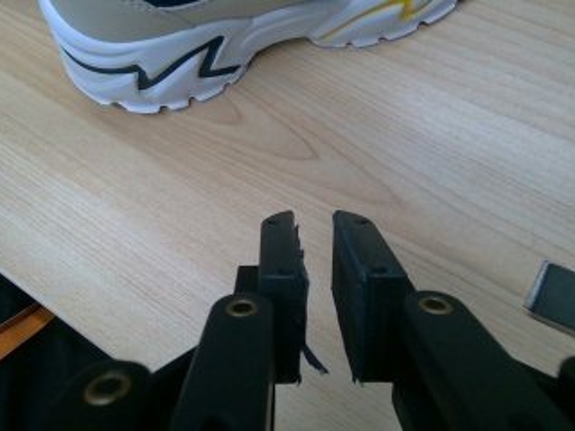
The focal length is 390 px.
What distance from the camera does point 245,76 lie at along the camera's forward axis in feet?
0.602

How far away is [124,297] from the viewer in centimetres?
17.1

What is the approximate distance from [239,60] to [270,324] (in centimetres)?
13.9

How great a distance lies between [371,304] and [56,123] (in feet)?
0.609

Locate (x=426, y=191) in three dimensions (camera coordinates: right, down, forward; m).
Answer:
(0.058, -0.010, 0.164)

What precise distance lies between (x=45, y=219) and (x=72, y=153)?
1.35 inches

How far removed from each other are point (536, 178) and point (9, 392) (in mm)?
250

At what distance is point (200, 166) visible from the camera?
0.584 feet

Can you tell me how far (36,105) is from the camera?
0.195 meters

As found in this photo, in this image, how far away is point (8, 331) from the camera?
0.177 meters

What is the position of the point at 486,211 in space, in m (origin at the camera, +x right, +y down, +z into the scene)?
(0.081, -0.002, 0.160)

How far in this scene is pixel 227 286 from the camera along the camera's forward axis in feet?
0.547

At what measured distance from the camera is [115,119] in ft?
0.616

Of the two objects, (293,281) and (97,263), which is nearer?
(293,281)

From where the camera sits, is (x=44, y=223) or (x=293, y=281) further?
(x=44, y=223)

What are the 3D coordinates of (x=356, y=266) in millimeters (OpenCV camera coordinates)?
(14, 11, 81)

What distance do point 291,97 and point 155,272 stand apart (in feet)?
0.327

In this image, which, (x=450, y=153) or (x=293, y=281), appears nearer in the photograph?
(x=293, y=281)

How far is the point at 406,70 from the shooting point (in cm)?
17.5

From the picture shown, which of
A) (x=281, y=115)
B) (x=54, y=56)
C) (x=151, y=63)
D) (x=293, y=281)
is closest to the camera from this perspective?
(x=293, y=281)

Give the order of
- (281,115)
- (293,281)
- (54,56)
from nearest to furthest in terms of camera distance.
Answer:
(293,281) < (281,115) < (54,56)

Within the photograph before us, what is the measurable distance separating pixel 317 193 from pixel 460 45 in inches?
3.63

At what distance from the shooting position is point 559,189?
15.8cm
